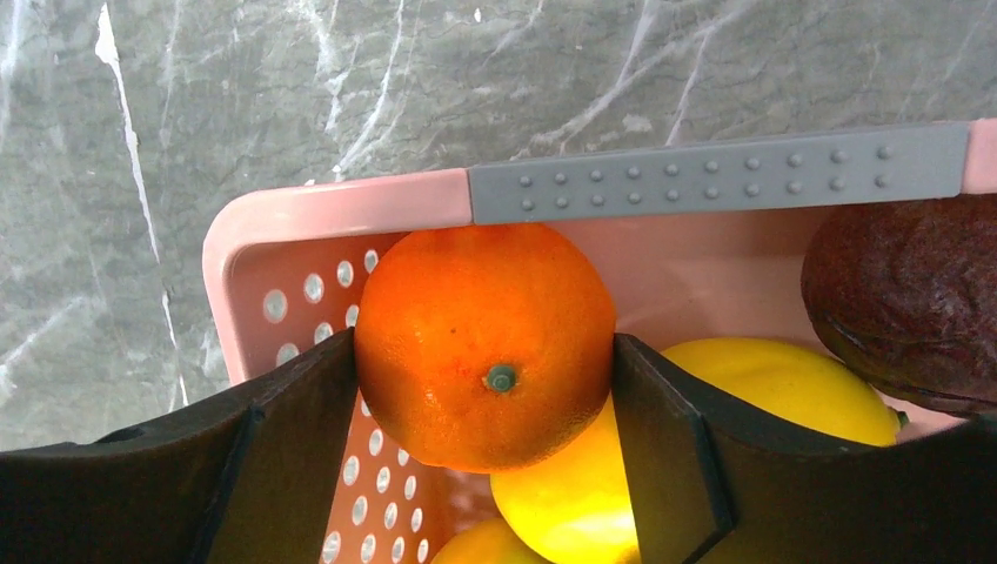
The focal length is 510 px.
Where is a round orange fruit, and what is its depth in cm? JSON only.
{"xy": [486, 340], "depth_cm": 11.5}
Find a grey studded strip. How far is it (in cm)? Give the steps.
Position in the image: (718, 176)
Edge pixels: (471, 192), (965, 158)
Size in the image = sqrt((965 - 471)^2 + (192 - 158)^2) = 495 px
True size ≈ 7.8 cm
Depth = focal length * true size / size in the image = 510 * 7.8 / 495 = 8.0 cm
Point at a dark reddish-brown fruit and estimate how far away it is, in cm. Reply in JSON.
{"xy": [907, 306], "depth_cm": 11.3}
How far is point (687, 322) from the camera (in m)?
0.175
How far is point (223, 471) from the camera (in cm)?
7.3
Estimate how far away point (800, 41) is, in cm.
14.8
